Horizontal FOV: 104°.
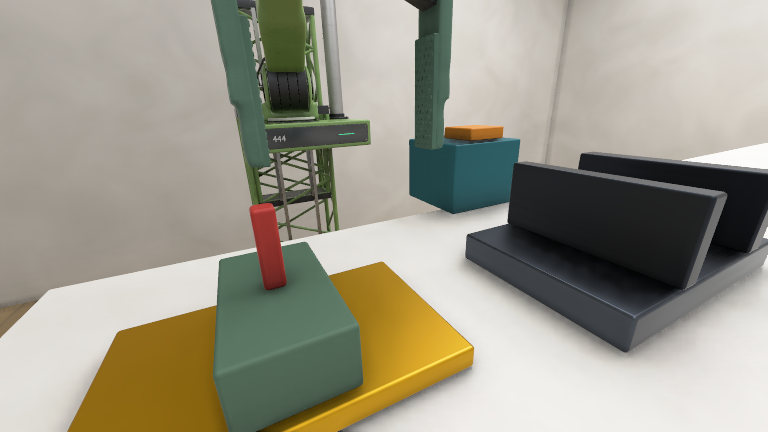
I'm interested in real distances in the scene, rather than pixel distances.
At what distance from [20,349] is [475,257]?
0.940ft

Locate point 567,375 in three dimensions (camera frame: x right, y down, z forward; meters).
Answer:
(0.085, 0.074, 0.139)

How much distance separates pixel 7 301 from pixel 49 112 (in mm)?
962

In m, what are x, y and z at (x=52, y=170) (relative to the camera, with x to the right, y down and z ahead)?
(-1.567, -0.215, 1.420)

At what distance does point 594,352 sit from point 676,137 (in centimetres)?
275.3

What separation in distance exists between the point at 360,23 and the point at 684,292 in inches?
82.58

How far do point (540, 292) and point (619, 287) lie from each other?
40 millimetres

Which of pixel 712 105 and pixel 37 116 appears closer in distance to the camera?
pixel 37 116

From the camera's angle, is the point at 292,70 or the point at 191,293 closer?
the point at 191,293

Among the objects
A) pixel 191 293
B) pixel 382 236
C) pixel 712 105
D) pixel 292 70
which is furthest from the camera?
pixel 712 105

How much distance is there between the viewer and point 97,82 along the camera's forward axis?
4.602 ft

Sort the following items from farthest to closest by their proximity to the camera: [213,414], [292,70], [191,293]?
1. [292,70]
2. [191,293]
3. [213,414]

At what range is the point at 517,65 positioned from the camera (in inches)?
97.25

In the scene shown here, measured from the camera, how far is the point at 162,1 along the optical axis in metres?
1.422

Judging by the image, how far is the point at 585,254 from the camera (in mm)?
204

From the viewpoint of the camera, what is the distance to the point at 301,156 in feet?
6.268

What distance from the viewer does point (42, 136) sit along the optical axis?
4.506 ft

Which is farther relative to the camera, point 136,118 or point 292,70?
point 136,118

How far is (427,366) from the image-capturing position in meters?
0.132

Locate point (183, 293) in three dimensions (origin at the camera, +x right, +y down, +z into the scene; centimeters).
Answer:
(-14.3, 5.5, 21.4)

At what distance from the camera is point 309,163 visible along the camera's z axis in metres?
1.138

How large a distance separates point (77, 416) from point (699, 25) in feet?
9.825

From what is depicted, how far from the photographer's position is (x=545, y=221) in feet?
0.745
